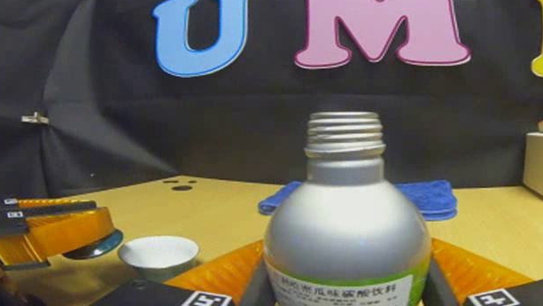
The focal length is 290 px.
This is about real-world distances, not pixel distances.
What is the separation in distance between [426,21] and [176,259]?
23.84 inches

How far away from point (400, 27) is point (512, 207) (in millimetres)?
452

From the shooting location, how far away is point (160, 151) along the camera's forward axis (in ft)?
2.439

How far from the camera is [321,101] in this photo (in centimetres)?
58.5

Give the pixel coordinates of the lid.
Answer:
(96, 246)

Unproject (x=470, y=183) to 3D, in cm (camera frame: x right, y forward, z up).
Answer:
(42.4, 49.5, -8.3)

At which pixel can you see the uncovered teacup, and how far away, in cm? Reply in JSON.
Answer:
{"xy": [160, 254], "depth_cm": 27.2}

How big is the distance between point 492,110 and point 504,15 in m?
0.238

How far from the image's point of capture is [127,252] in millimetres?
252

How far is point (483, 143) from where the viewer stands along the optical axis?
461 mm

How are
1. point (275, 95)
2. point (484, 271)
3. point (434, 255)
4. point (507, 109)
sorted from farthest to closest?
1. point (275, 95)
2. point (507, 109)
3. point (434, 255)
4. point (484, 271)

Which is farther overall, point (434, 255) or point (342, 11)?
point (342, 11)

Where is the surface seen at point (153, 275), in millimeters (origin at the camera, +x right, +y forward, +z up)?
(-115, 219, -123)

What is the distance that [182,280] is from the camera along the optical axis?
104 mm

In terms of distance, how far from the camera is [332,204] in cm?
9.1

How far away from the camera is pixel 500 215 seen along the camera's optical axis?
32.6 cm

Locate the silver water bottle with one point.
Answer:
(345, 225)

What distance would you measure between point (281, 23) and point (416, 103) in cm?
35.9

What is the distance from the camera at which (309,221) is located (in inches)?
3.62

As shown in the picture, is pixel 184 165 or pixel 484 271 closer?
pixel 484 271
